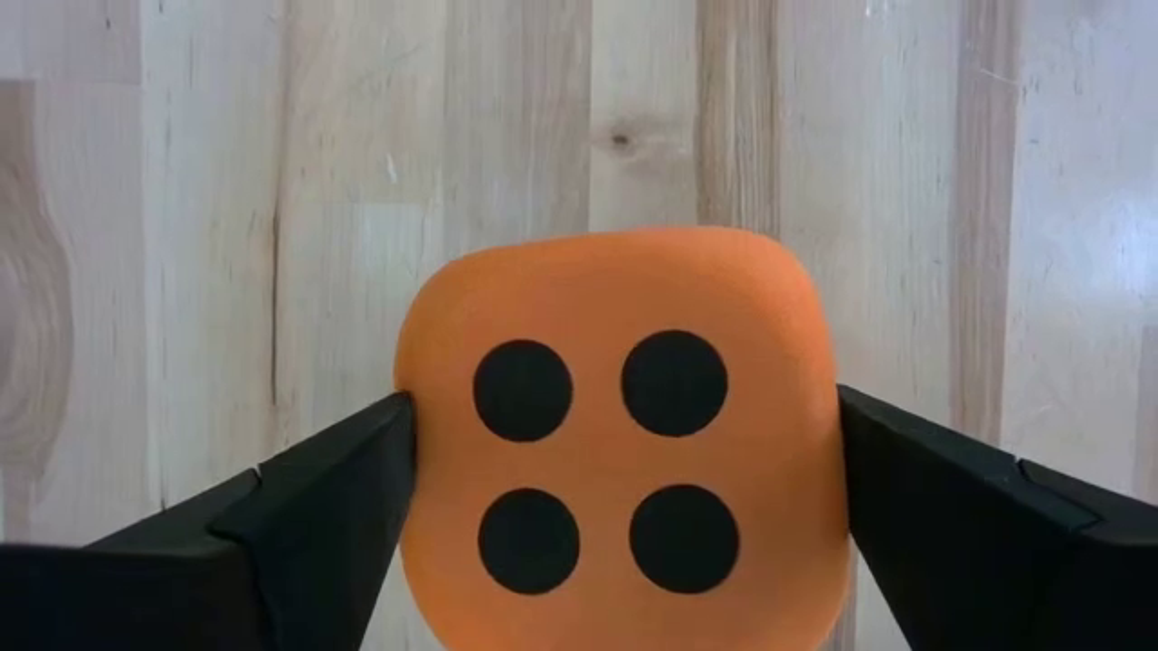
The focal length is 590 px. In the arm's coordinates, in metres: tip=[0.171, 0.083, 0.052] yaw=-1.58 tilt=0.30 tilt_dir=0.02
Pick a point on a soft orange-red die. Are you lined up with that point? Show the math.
Soft orange-red die: pixel (623, 480)
Where the gripper would land: (633, 422)
Gap right in the picture ≈ -0.003 m
Gap up in the picture ≈ -0.006 m
Picture right, in the arm's axes = (cos(yaw), sin(yaw)) = (cos(-1.58), sin(-1.58)) = (-0.009, -1.000)
Picture up, in the arm's axes = (-sin(yaw), cos(yaw)) = (1.000, -0.009)
Move = gap right × picture right + gap up × picture up = -0.003 × (-0.009, -1.000) + (-0.006) × (1.000, -0.009) = (-0.006, 0.003) m
Target = tip + move = (0.171, 0.083) + (-0.006, 0.003) = (0.165, 0.086) m
Distance to move = √((-0.006)² + 0.003²) = 0.007 m
Lined up (within 0.02 m)? 0.007 < 0.02, so yes
